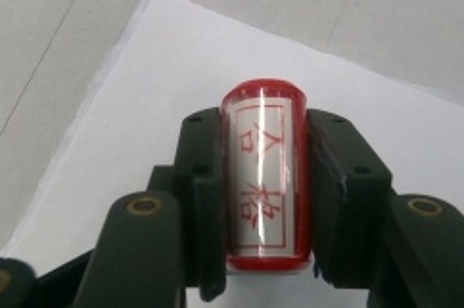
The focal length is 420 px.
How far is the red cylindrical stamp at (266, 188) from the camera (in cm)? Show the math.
True size ~ 4.9 cm
Endpoints: (263, 79), (269, 270)
Size in the image = sqrt((269 - 263)**2 + (270 - 79)**2) = 191 px
Distance = focal length * true size / size in the image = 420 * 4.9 / 191 = 10.8 cm
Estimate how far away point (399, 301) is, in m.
0.079
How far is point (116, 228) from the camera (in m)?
0.073
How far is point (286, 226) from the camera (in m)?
0.102
